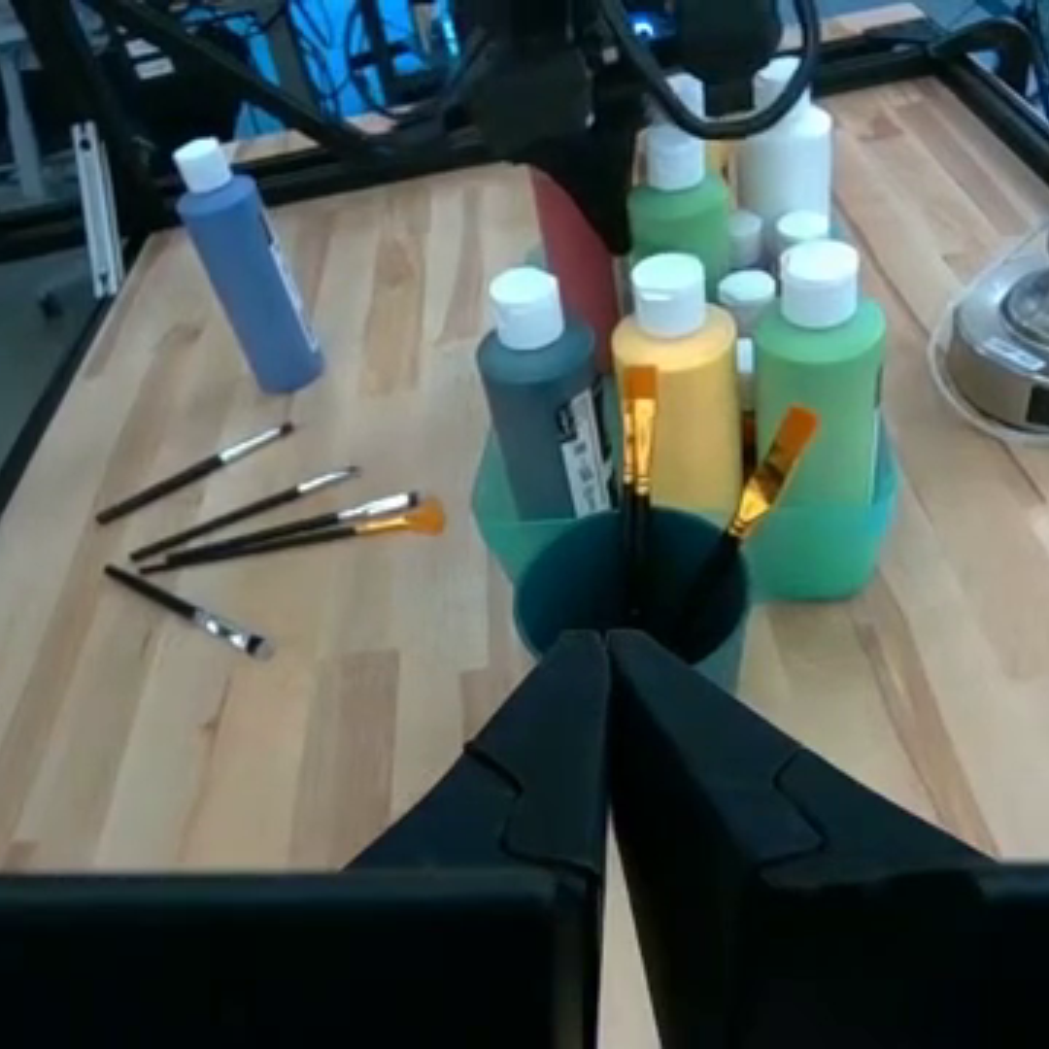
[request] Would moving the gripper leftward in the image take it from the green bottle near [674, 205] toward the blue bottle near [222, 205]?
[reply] Yes.
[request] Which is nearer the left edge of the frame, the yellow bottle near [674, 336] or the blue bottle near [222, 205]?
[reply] The blue bottle.
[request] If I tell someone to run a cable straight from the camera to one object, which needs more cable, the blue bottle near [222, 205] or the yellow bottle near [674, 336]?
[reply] The blue bottle.
